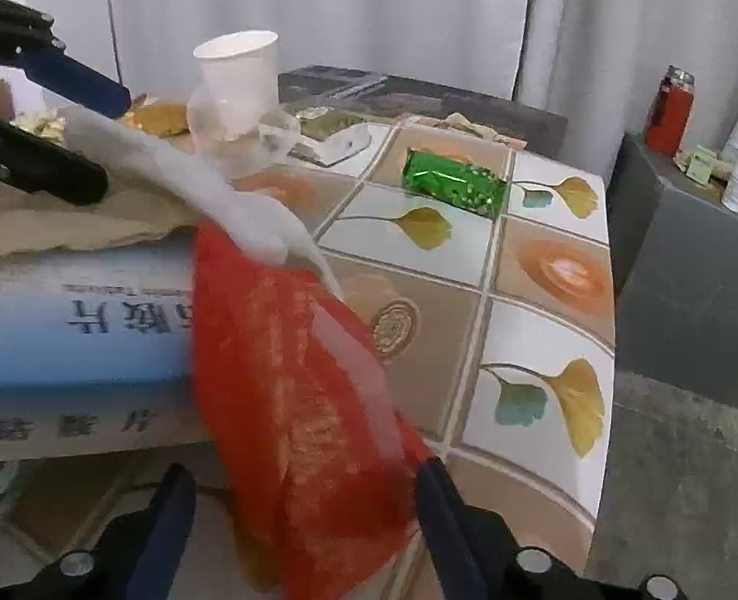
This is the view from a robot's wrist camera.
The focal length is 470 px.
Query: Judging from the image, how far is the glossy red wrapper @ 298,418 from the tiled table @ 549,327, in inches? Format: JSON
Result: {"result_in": 6.2}
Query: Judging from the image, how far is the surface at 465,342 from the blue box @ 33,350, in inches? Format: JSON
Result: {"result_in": 6.6}
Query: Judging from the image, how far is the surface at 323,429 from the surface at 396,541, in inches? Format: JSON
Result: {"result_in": 1.6}
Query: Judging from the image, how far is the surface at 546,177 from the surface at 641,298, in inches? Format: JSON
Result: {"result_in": 22.4}
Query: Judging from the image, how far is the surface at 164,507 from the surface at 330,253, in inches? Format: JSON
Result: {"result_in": 7.1}
